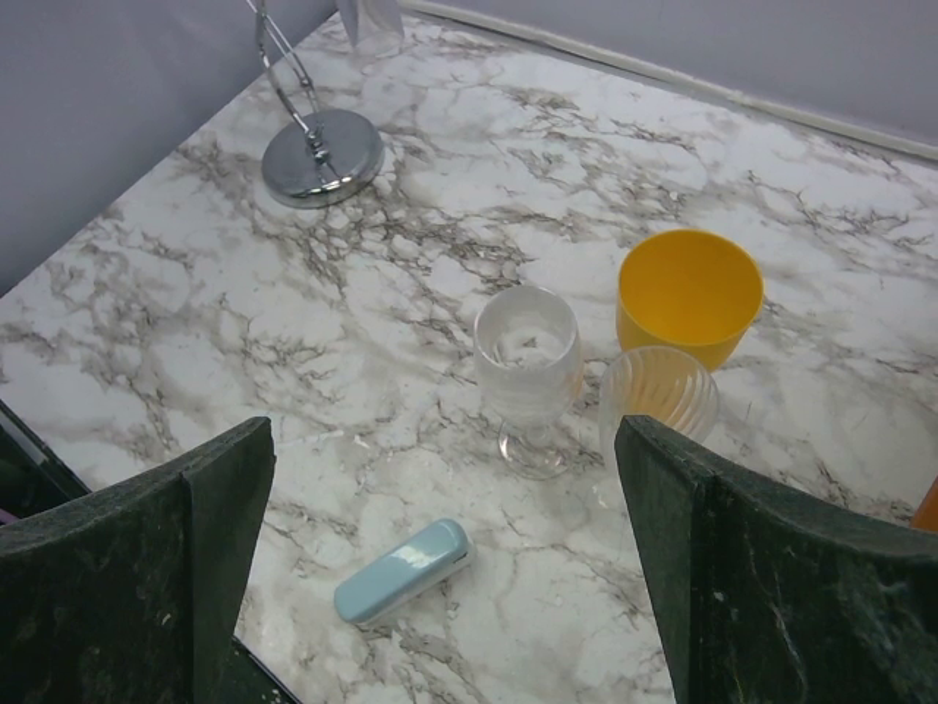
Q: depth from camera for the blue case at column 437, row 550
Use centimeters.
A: 39.9cm
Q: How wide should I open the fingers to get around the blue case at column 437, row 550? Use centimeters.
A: 3.6cm
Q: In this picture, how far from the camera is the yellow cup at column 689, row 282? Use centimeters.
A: 37.2cm
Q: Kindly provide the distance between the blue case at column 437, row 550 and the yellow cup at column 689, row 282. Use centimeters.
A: 24.7cm
